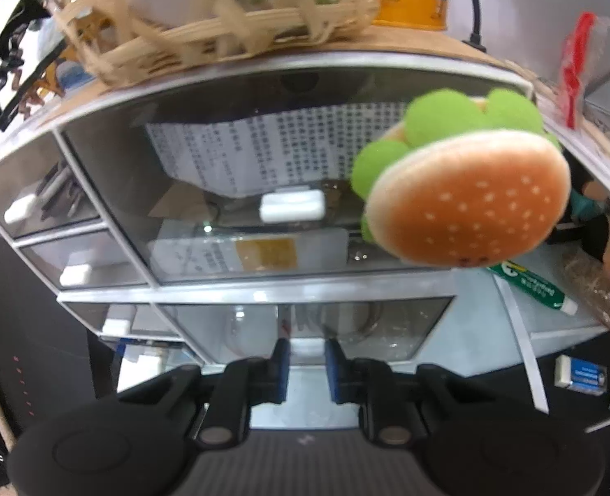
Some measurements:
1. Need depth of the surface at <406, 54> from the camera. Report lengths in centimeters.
6.6 cm.
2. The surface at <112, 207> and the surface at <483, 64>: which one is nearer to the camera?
The surface at <483, 64>.
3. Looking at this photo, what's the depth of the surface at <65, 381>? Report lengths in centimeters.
24.4 cm.
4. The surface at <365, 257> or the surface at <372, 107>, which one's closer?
The surface at <372, 107>.
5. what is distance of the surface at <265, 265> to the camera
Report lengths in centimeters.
12.6 cm.
